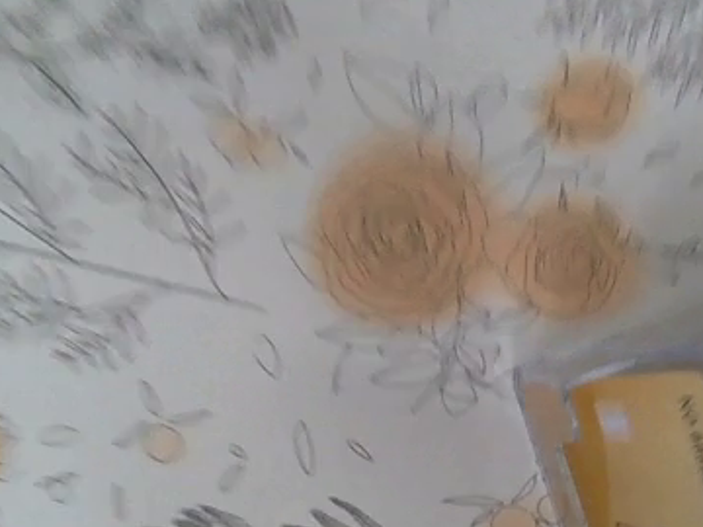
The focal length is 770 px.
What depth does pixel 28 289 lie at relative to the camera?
19.2 cm

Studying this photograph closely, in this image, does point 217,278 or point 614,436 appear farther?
point 217,278

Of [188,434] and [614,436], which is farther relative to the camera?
[188,434]

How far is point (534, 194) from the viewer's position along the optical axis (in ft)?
0.610

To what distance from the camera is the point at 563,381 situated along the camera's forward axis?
0.605 ft

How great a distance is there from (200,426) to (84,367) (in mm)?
32

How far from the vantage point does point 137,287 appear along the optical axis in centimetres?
19.1

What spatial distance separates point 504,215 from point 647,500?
74mm

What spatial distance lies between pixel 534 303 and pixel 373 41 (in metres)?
0.075

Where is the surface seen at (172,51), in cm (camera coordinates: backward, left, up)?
(-19.2, 4.3, 5.1)

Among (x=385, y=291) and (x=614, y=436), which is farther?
(x=385, y=291)

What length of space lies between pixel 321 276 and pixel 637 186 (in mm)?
81

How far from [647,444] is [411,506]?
0.205 ft

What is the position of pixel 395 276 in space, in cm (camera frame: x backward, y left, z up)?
(-18.7, -1.1, -0.3)

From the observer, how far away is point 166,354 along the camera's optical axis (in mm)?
190

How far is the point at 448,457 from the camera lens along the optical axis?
18.6cm

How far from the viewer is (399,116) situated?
188 mm

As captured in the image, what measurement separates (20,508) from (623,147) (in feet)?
0.572

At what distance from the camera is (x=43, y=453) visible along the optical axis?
0.191m

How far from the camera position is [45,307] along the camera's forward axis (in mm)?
192

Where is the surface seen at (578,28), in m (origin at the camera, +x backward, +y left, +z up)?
(-0.186, -0.056, 0.057)
